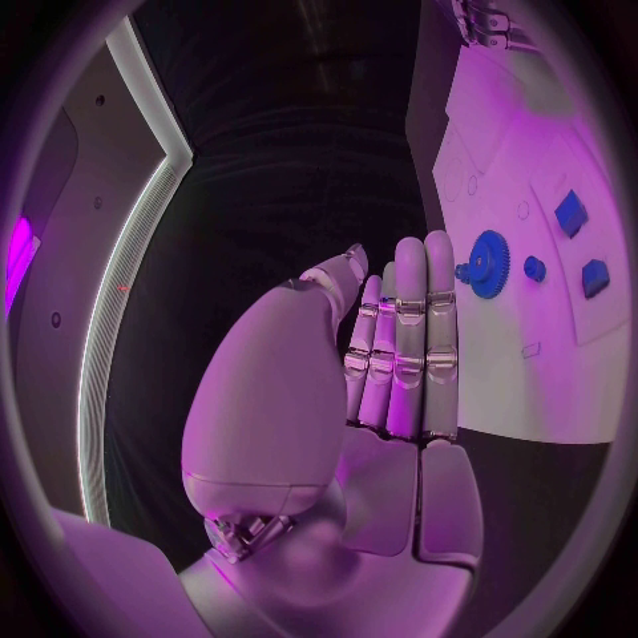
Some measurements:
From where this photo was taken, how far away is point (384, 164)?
0.760 metres

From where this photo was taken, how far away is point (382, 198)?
0.718 metres

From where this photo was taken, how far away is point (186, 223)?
0.899 metres

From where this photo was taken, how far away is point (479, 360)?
0.160 metres

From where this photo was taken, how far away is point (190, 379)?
0.630 metres

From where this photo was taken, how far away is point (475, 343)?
0.171 metres

